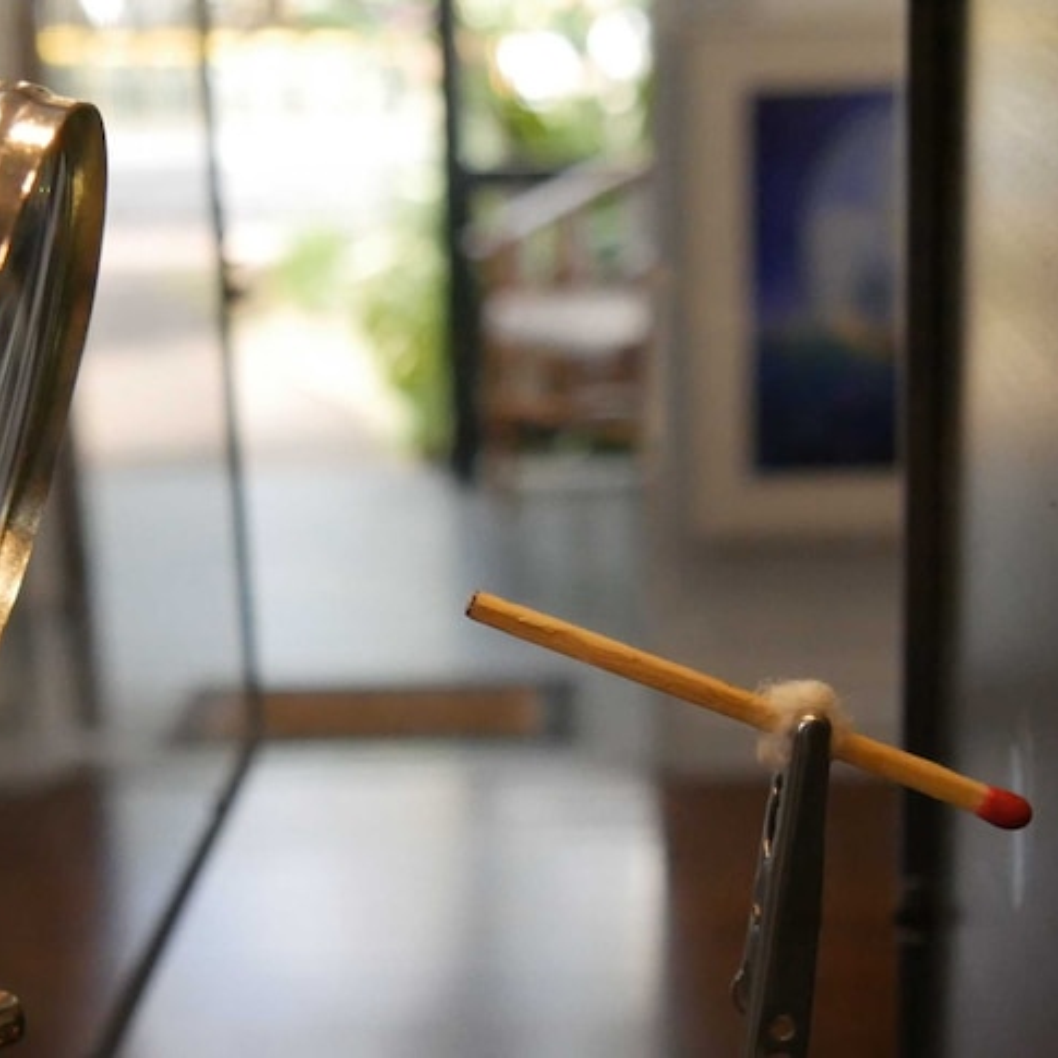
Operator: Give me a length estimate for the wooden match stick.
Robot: 5.2cm
